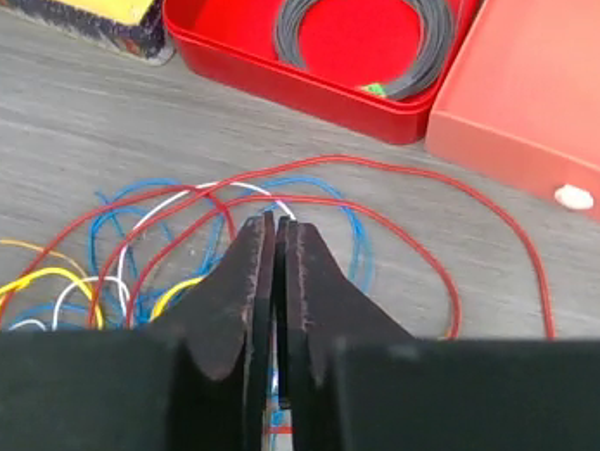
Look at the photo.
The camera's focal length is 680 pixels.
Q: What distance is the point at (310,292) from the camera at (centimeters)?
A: I'd estimate 9.8 centimeters.
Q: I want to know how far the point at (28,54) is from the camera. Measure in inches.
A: 18.9 inches, roughly.
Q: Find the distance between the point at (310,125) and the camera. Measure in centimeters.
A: Somewhere near 44.8 centimeters.
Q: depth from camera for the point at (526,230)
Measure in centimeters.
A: Estimated at 41.9 centimeters.
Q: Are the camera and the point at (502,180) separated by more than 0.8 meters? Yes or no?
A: no
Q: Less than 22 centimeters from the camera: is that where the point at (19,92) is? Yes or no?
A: no
